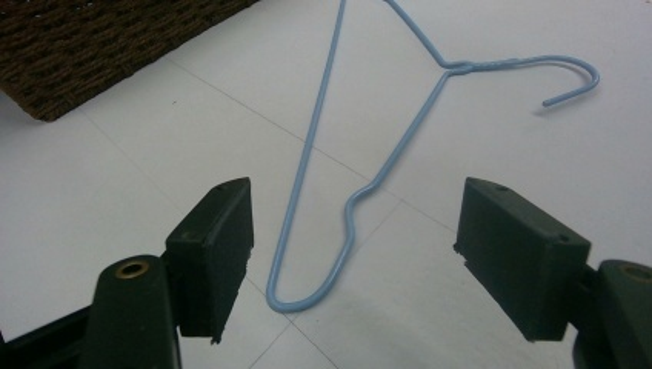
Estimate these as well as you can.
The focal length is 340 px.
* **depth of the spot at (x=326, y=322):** 6 inches
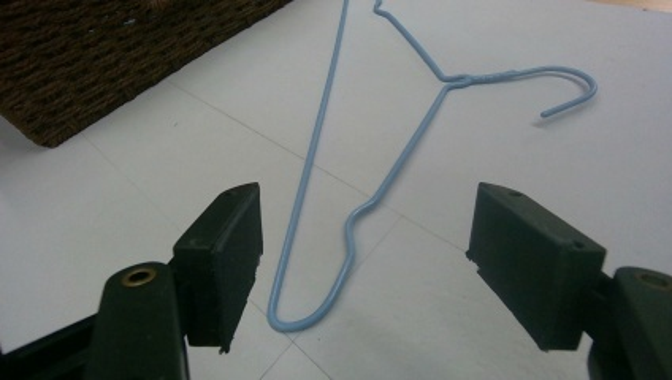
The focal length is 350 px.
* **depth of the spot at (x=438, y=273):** 7 inches
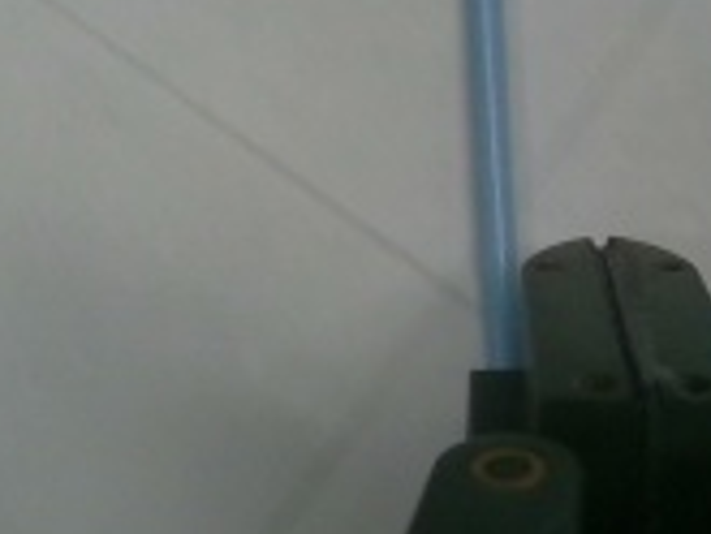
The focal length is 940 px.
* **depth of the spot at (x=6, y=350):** 5 inches
